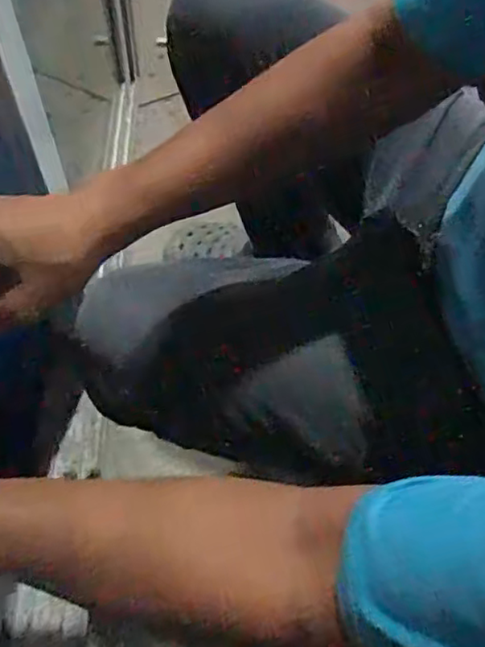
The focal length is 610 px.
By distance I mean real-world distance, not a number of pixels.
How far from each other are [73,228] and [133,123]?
70.7 centimetres

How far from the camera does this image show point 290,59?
0.389 meters

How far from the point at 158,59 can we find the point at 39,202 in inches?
34.73

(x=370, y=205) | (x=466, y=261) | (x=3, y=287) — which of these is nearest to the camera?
(x=3, y=287)

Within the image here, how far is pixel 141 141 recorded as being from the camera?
106.1cm

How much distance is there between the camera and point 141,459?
2.579ft

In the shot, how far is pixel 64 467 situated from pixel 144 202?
1.539 ft

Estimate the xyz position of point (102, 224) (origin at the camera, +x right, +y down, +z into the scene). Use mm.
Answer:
(-89, -66, 387)

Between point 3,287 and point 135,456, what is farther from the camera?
point 135,456

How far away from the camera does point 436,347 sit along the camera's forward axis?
452 mm

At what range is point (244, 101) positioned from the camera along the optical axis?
0.399m

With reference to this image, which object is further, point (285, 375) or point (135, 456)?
point (135, 456)

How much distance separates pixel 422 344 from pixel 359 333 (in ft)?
0.162

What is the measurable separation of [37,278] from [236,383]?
18.1 centimetres

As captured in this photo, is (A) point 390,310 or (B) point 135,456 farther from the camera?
(B) point 135,456

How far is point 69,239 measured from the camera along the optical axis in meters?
0.383

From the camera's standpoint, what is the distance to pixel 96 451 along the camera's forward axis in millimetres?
777

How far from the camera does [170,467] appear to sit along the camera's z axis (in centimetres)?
79.1

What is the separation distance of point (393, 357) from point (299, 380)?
0.246 ft

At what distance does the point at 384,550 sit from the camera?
283mm

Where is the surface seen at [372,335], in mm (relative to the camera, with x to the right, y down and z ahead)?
(102, 6, 478)

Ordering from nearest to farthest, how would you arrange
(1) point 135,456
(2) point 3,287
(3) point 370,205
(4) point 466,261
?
(2) point 3,287 < (4) point 466,261 < (3) point 370,205 < (1) point 135,456

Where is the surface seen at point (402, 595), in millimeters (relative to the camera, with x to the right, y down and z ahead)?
(67, 110, 271)
